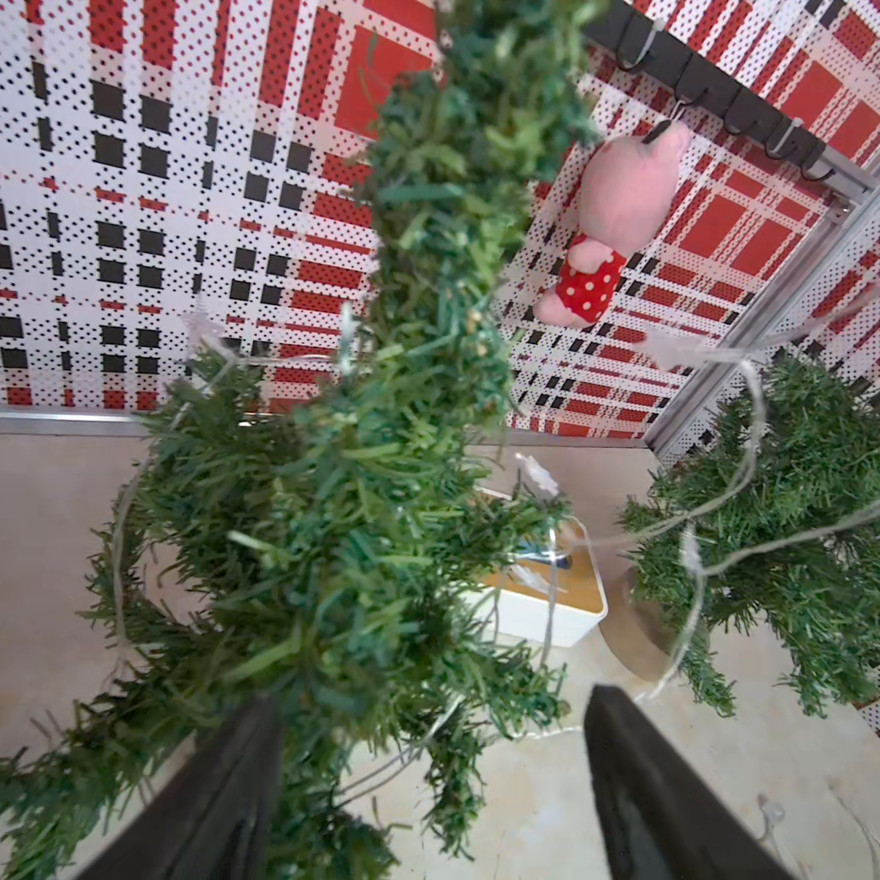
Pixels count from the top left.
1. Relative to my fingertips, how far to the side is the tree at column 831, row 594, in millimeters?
318mm to the right.
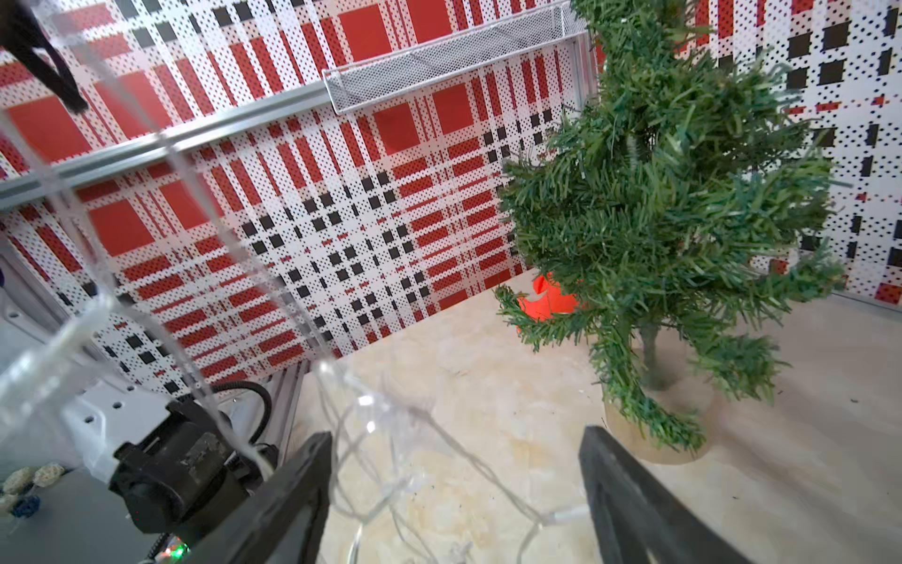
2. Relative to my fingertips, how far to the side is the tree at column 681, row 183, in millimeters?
124mm to the right.
